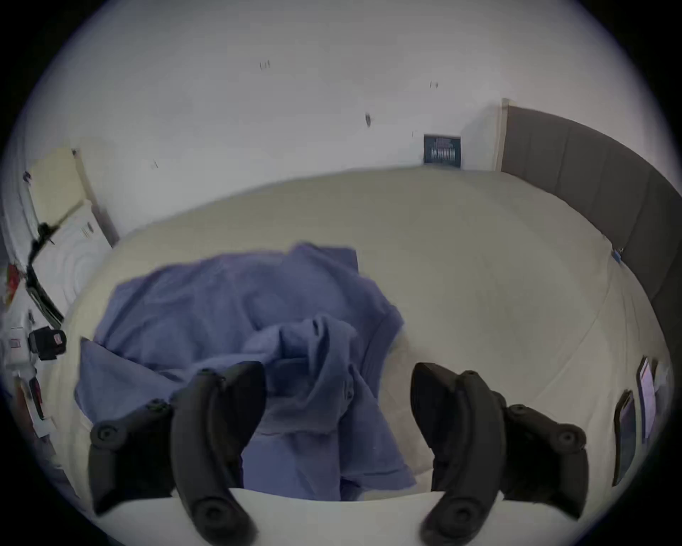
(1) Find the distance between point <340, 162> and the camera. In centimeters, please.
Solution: Roughly 70.7 cm
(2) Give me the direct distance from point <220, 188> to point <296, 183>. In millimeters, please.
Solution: Roughly 370 mm
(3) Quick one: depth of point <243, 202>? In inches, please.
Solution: Roughly 24.4 in
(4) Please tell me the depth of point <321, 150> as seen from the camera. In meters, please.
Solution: Roughly 0.672 m
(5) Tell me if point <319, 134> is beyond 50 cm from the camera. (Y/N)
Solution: Y
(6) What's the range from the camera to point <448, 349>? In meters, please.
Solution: Roughly 0.172 m
